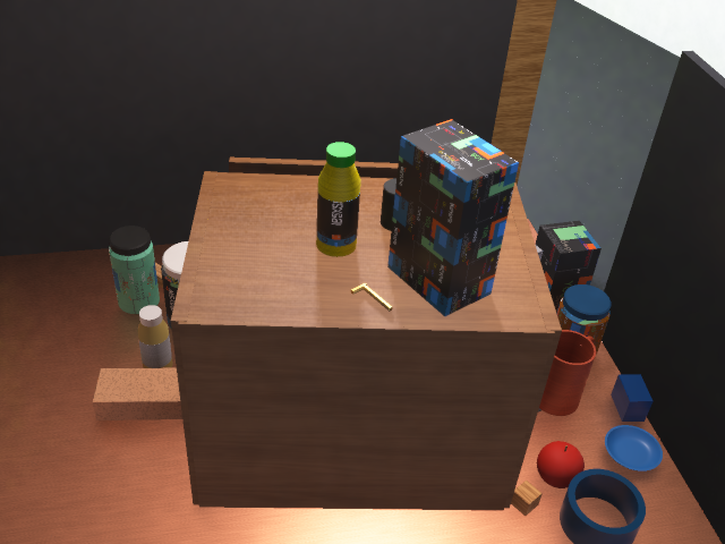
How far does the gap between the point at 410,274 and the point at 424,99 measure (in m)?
0.835

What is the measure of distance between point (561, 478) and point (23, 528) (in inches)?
25.84

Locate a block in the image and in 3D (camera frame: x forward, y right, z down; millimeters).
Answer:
(631, 398), at (1128, 372, 175)

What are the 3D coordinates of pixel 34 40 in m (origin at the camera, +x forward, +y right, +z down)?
(1.397, -0.561, -0.396)

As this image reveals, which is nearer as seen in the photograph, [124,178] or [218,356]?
[218,356]

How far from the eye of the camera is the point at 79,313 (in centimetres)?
125.7

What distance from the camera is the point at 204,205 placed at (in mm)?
964

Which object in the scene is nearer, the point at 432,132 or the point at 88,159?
the point at 432,132

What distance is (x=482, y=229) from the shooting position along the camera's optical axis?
791 mm

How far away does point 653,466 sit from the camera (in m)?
1.077

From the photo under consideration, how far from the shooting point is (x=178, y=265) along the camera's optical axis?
3.815ft

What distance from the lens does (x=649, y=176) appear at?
150.1 cm

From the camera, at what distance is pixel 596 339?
1212 millimetres

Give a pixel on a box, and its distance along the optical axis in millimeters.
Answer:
(450,214), 771 millimeters

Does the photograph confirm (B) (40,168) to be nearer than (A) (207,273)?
No

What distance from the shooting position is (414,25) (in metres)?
1.516

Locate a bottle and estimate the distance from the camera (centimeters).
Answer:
(154, 339), 112.3 centimeters

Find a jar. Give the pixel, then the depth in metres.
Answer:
(134, 269), 1.199 metres

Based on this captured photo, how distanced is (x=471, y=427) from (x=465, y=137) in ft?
1.090

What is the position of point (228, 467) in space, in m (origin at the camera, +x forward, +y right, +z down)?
(0.955, -0.157, 0.229)

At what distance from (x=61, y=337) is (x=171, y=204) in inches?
19.93
